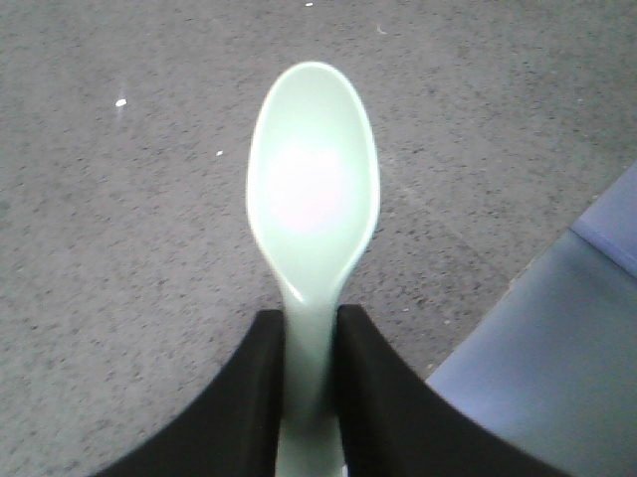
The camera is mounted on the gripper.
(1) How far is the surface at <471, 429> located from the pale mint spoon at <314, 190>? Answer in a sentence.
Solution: The pale mint spoon at <314, 190> lies at a distance from the surface at <471, 429> of about 6.7 cm.
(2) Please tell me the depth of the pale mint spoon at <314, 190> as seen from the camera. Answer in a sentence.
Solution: The camera depth at the pale mint spoon at <314, 190> is 12.2 cm.
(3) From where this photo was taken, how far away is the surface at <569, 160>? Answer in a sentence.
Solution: The camera sees the surface at <569, 160> at a depth of 38.0 cm.
